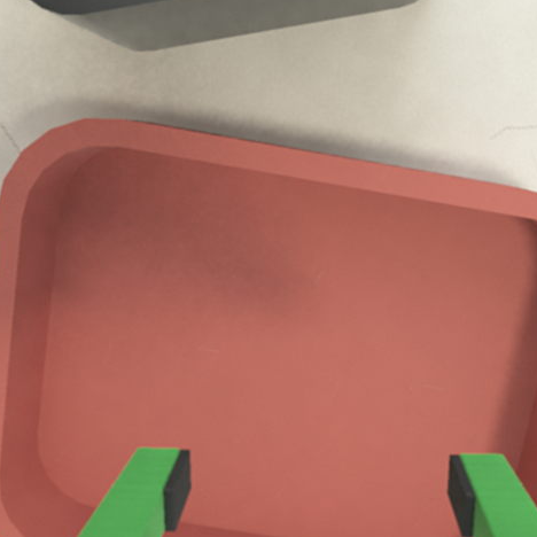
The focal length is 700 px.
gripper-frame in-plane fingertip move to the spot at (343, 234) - 0.3in right, 1.4in up.
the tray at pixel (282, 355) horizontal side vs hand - Left.
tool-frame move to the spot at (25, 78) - 3.8in left, 3.4in up, 3.9in forward.
